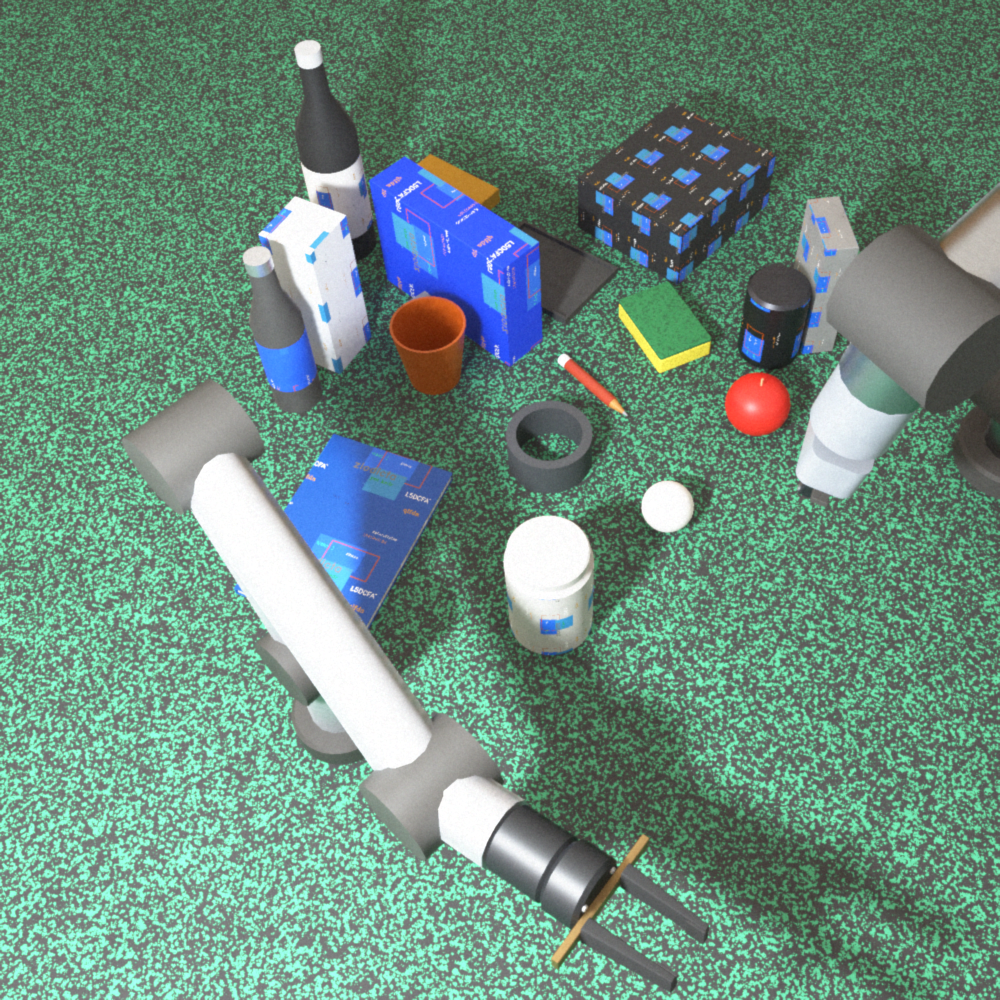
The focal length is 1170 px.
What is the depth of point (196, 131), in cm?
176.0
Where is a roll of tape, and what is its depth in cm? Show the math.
Pixel: (549, 423)
Edge pixels: (549, 401), (549, 493)
Span in pixels = 493 − 401 = 92 px
Physical span ≈ 10.8 cm
Depth = focal length × physical span ÷ span in pixels = 1170 × 10.8 ÷ 92 = 137.3 cm
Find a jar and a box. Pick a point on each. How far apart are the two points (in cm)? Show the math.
Jar: at (549, 584), depth ≈ 111.6 cm
Box: at (823, 265), depth ≈ 132.4 cm
Difference across the image ≈ 46.9 cm
Depth difference = 132.4 − 111.6 = 20.8 cm
Total distance = √(difference across the image² + depth difference²) = √(46.9² + 20.8²) = 51.3 cm
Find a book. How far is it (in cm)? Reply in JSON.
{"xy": [365, 517], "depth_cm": 133.0}
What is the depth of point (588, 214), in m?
1.561
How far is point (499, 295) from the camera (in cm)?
136.7
